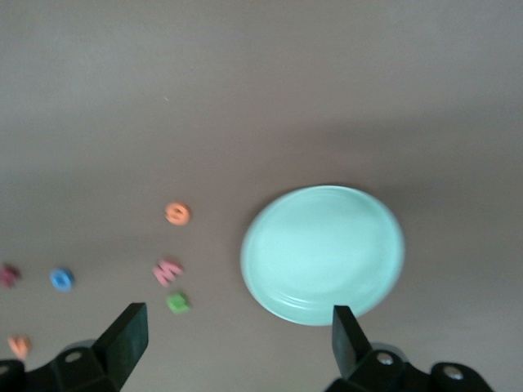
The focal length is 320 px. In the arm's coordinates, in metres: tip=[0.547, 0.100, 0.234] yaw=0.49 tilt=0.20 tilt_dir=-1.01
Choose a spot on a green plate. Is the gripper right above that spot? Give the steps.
Green plate: at (322, 255)
Where the gripper would land: (249, 187)
Error right in the image ≈ 0.093 m
Error up in the image ≈ -0.094 m
Image right, in the arm's axes = (cos(yaw), sin(yaw)) = (cos(0.49), sin(0.49)) = (0.882, 0.471)
Image up, in the arm's axes = (-sin(yaw), cos(yaw)) = (-0.471, 0.882)
Move = error right · image right + error up · image up = 0.093 · (0.882, 0.471) + (-0.094) · (-0.471, 0.882) = (0.126, -0.039) m
Goal = tip + move = (0.547, 0.100) + (0.126, -0.039) = (0.673, 0.061) m
Length of the move = √(0.126² + (-0.039)²) = 0.132 m
Lined up (within 0.02 m)? 0.132 ≥ 0.02, so no
